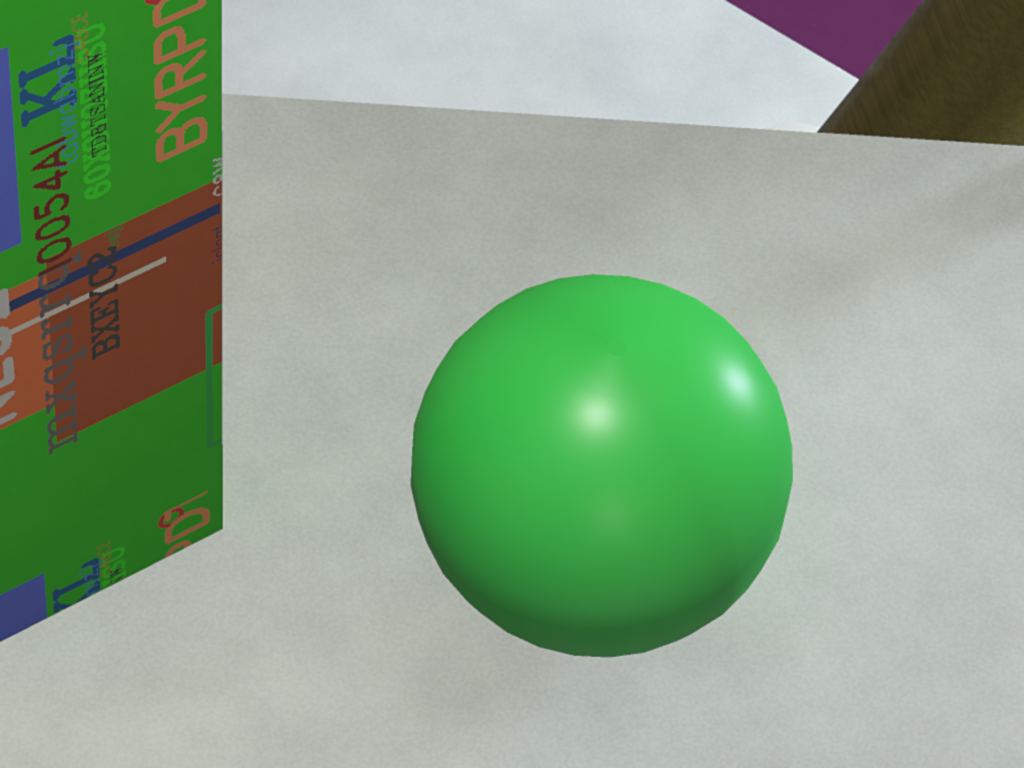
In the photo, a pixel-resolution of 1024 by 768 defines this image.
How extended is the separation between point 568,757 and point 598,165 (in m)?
0.149

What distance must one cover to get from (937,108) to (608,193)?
0.150m

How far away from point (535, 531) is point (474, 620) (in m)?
0.057

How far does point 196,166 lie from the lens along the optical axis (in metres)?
0.651

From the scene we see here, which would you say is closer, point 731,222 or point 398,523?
point 398,523

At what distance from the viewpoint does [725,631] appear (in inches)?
29.02

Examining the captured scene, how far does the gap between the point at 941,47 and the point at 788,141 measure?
0.389 feet

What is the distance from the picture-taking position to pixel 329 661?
72.7cm

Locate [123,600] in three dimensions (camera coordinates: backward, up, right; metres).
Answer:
(-0.733, -0.042, -0.076)

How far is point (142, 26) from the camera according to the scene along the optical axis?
2.017ft

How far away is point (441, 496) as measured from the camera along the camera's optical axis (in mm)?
695

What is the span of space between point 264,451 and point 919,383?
0.136m

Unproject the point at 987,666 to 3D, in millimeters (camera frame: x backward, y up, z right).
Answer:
(-736, -55, 93)

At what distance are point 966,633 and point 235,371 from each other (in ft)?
0.517

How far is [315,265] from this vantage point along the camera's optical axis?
2.581 ft

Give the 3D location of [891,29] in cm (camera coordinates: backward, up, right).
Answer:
(-241.8, 22.8, 24.4)

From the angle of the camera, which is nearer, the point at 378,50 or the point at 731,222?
the point at 731,222

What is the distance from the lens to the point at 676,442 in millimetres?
681

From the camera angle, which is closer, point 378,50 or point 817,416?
point 817,416

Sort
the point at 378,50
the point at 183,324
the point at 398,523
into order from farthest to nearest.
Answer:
the point at 378,50 > the point at 398,523 > the point at 183,324

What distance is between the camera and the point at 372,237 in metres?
0.792

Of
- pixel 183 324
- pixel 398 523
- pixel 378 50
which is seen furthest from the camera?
pixel 378 50

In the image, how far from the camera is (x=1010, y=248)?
801mm
